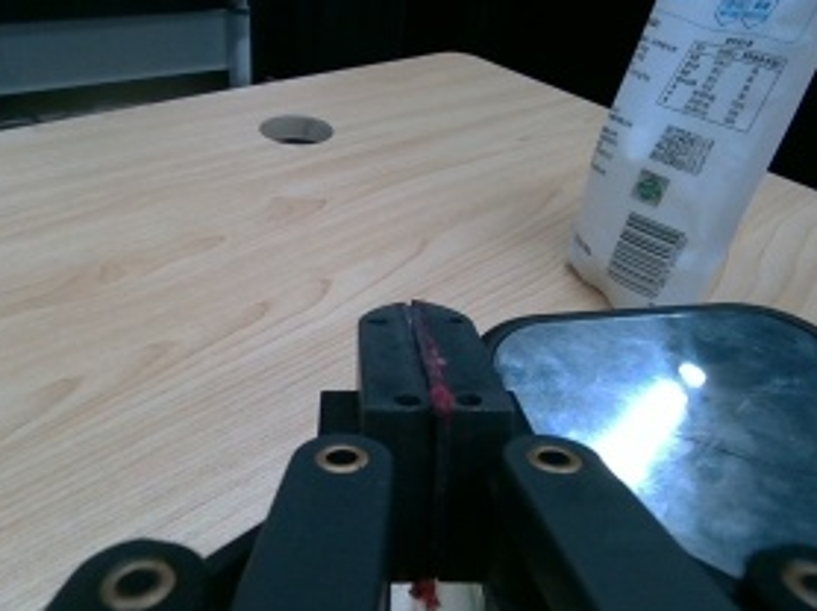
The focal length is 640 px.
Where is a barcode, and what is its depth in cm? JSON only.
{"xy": [648, 248], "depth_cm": 27.1}
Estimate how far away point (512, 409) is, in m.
0.078
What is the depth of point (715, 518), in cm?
8.5
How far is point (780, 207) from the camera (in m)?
0.399
